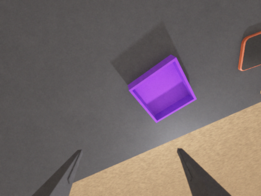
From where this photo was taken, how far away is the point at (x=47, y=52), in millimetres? ~215 millimetres.
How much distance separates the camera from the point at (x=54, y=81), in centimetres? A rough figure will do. ~24 centimetres.
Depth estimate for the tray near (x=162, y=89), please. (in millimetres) ~277 millimetres.
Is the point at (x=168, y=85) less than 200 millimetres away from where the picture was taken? No.
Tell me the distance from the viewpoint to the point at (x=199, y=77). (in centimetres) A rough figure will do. ~28 centimetres.
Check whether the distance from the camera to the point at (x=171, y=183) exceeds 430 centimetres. No.
